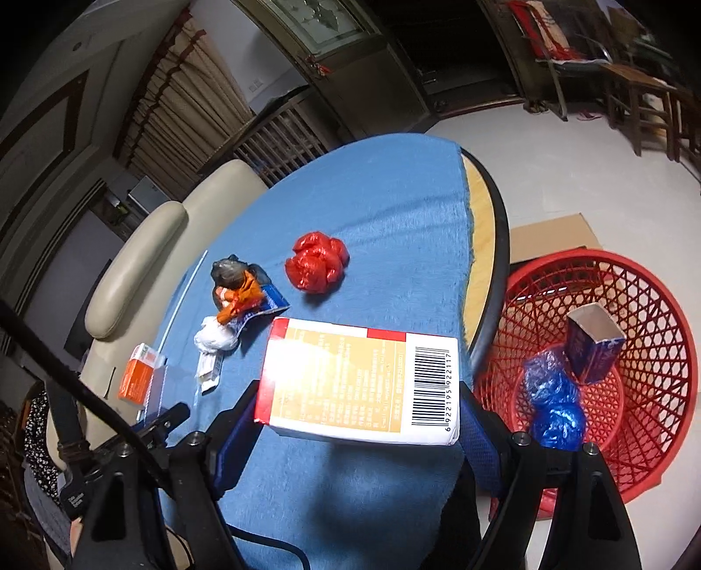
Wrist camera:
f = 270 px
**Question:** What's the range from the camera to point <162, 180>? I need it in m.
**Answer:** 3.11m

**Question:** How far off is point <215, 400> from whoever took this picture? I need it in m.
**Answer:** 0.30m

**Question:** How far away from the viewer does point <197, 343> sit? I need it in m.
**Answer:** 0.32m

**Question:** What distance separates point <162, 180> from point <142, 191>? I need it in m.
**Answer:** 0.39m

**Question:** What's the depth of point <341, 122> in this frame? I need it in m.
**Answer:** 1.54m

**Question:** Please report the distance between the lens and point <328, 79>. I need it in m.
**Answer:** 1.30m

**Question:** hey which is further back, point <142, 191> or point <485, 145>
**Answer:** point <142, 191>

